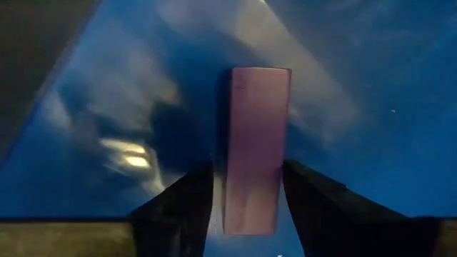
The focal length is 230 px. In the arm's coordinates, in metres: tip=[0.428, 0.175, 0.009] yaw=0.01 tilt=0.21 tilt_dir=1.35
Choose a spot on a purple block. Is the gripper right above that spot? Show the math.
Purple block: pixel (258, 128)
Spot straight below the gripper: (251, 170)
Error right in the picture ~ 0.001 m
Error up in the picture ~ 0.021 m
Picture right, in the arm's axes = (cos(yaw), sin(yaw)) = (cos(0.01), sin(0.01)) = (1.000, 0.010)
Picture up, in the arm's axes = (-sin(yaw), cos(yaw)) = (-0.010, 1.000)
Move = error right * picture right + error up * picture up = 0.001 * (1.000, 0.010) + 0.021 * (-0.010, 1.000) = (0.001, 0.021) m
Goal = tip + move = (0.428, 0.175) + (0.001, 0.021) = (0.429, 0.196) m
Length of the move = sqrt(0.001**2 + 0.021**2) = 0.021 m
Lined up (within 0.02 m)? 0.021 >= 0.02, so no
